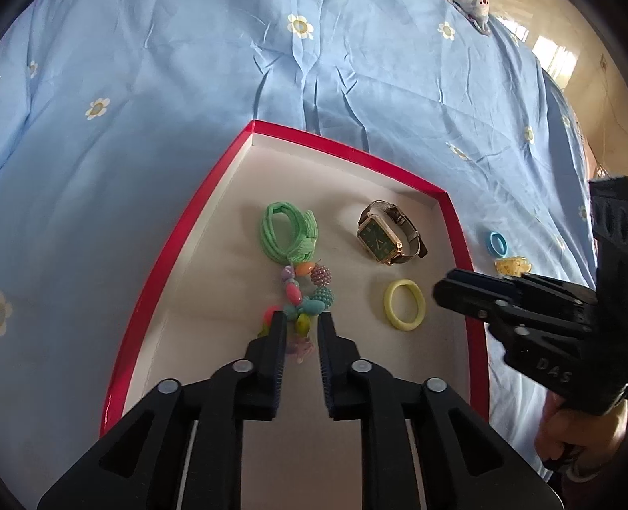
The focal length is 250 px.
What distance separates point (342, 233) from the camera?
7.3 inches
What distance separates point (365, 205) from the camera?
8.3 inches
What distance separates point (89, 271) from the camera?
4.9 inches
What distance separates point (384, 230) from the camera?
6.8 inches
What distance separates point (419, 187) from the camera?
9.2 inches
What distance separates point (178, 113) from the camera?
9.7 inches
So how far is point (178, 113) from point (365, 205)?
10.3 inches
